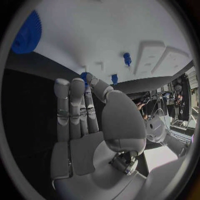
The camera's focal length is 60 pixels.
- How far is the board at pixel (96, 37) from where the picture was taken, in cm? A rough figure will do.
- 6 cm
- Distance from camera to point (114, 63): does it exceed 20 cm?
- No
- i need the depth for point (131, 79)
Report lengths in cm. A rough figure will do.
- 21 cm
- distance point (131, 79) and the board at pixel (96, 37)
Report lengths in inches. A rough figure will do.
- 8 in
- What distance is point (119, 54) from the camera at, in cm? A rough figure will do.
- 9 cm
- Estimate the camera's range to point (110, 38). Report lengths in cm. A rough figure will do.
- 6 cm
